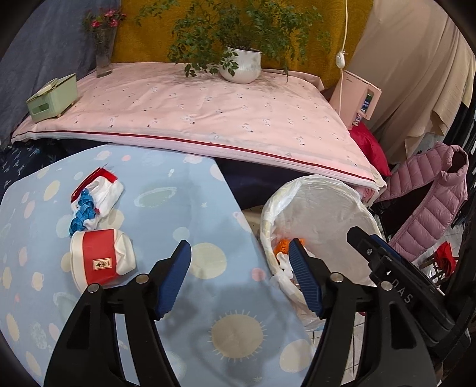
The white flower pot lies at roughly 52.1 centimeters from the camera.
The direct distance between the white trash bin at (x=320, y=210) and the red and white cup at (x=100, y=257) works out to 41.8 centimeters.
